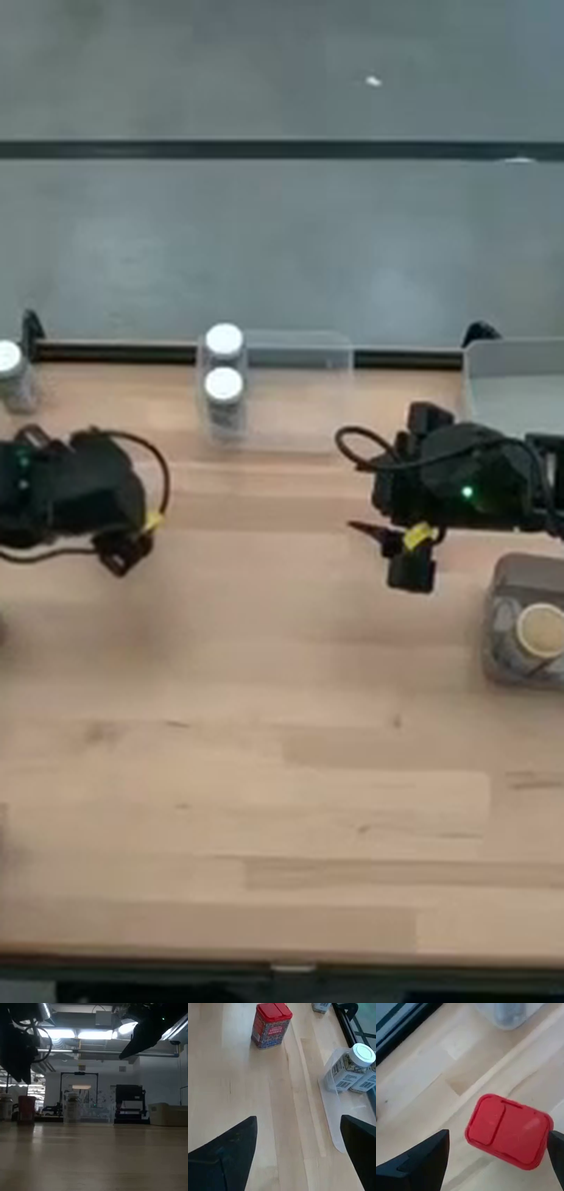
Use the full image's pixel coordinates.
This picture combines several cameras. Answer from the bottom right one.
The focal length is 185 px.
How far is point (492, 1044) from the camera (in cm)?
26.2
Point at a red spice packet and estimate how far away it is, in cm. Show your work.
Position in the image: (508, 1131)
Endpoints: (498, 1157), (520, 1103)
Apparent span = √((520 - 498)² + (1157 - 1103)²) = 58 px
Real span ≈ 4.7 cm
Distance from the camera = focal length · real span / apparent span = 185 · 4.7 / 58 = 15.0 cm
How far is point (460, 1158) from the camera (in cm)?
23.8
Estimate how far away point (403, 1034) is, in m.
0.298
